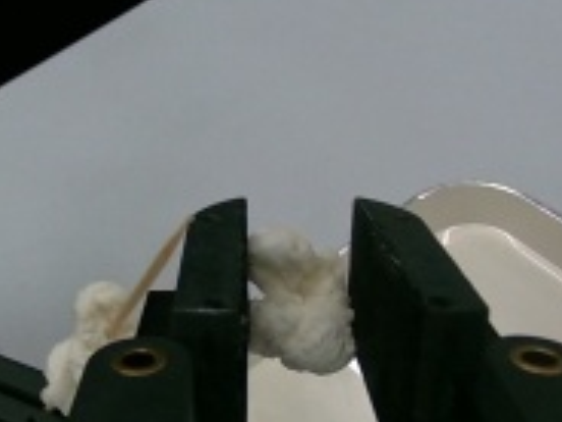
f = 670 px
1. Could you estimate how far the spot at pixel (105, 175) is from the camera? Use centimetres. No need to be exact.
38
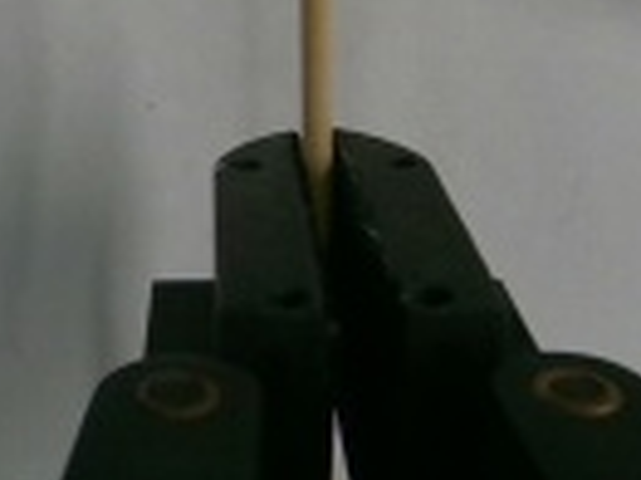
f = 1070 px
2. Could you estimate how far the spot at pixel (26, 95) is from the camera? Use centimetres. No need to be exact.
11
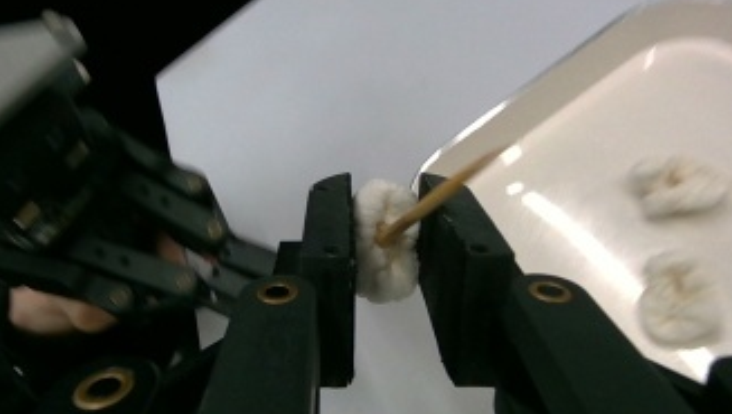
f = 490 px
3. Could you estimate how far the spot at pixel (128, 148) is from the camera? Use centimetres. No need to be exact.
18
